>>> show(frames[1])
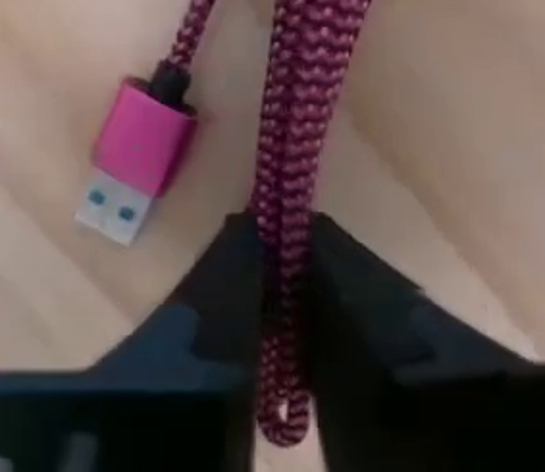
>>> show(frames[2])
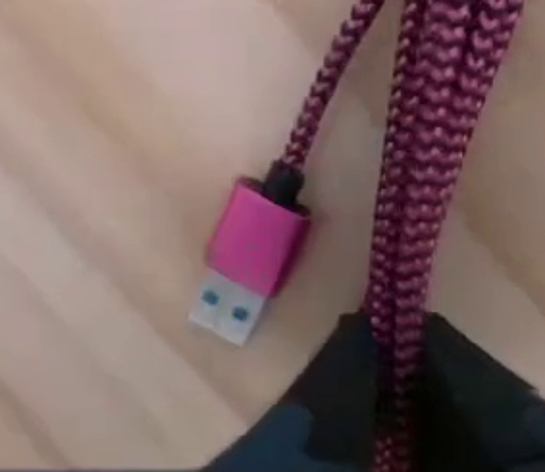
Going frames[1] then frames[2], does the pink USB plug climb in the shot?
no
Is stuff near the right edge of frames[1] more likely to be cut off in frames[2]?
yes
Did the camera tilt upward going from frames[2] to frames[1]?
no
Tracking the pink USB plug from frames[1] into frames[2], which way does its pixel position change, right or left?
right
